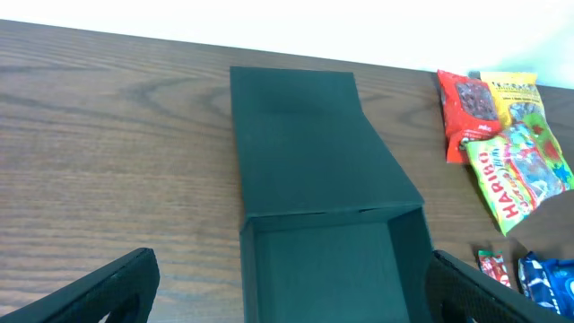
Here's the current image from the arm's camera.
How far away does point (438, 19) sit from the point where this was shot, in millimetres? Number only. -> 457
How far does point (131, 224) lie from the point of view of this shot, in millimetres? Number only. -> 322
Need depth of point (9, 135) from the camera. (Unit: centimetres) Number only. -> 32.8
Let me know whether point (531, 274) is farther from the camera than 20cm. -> Yes.
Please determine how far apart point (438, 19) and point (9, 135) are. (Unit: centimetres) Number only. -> 60.2
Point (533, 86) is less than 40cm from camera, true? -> No.
